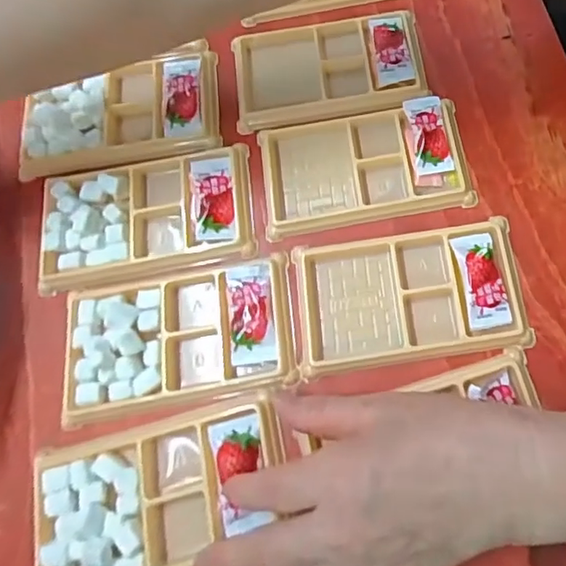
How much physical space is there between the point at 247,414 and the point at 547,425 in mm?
164

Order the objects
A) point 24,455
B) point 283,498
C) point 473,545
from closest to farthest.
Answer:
point 473,545, point 283,498, point 24,455

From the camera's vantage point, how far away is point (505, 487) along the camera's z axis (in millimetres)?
240

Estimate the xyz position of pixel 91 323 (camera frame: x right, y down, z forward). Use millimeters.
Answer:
(-110, 19, 360)

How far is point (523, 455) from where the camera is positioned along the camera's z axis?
9.55 inches

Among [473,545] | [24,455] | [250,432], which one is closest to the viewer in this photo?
[473,545]

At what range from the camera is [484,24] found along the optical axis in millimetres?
342

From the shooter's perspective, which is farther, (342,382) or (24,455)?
(24,455)

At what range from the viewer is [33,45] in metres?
0.277

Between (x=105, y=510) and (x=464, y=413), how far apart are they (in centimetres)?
20.2

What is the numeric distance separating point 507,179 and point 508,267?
64 mm

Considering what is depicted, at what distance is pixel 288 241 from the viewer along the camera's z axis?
34.8 cm

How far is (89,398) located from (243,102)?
0.680 ft

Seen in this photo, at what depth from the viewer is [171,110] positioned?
1.216 feet

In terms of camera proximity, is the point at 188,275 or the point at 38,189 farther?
the point at 38,189

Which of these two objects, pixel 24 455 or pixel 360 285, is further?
pixel 24 455

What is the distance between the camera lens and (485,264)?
0.304m

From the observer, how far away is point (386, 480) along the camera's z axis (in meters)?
0.255

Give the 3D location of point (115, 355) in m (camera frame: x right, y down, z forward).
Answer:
(-0.092, 0.037, 0.350)

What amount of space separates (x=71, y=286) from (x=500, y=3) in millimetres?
361

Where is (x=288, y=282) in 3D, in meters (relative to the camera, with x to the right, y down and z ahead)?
(0.007, -0.003, 0.343)

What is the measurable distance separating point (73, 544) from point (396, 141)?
288mm

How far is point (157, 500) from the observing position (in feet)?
1.089
